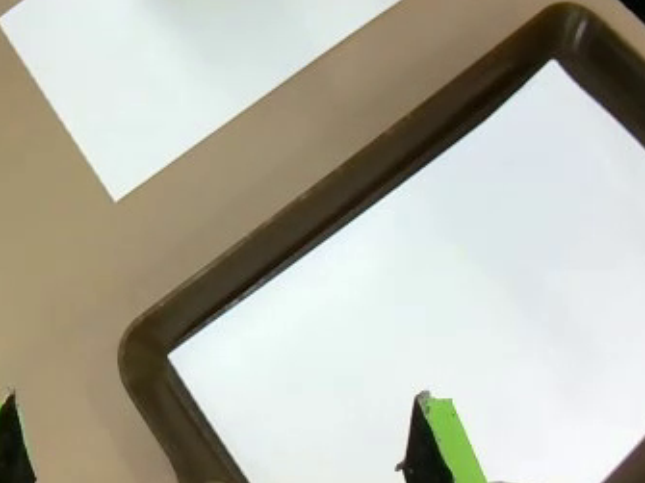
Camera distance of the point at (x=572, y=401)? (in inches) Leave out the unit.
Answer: 15.2
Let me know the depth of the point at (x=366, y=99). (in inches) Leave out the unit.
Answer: 18.0
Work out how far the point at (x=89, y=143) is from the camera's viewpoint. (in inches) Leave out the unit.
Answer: 18.3
